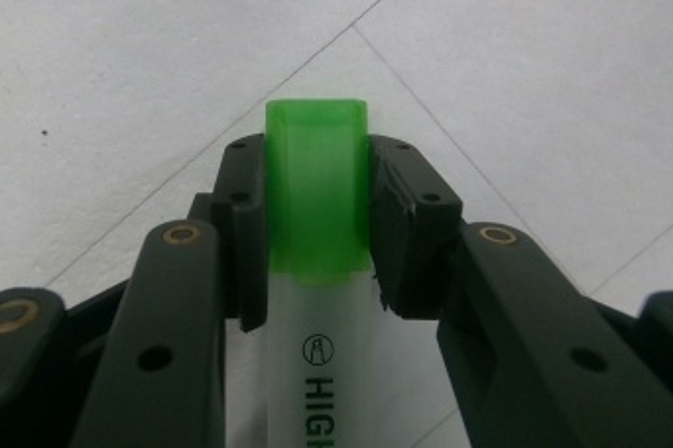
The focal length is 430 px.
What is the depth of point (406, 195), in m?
0.081
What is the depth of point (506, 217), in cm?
11.3
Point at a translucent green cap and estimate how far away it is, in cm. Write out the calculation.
Position in the image: (317, 136)
Edge pixels: (315, 100), (318, 283)
Apparent span = √((318 − 315)² + (283 − 100)²) = 183 px
Real span ≈ 4.1 cm
Distance = focal length × real span ÷ apparent span = 430 × 4.1 ÷ 183 = 9.6 cm
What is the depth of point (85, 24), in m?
0.115
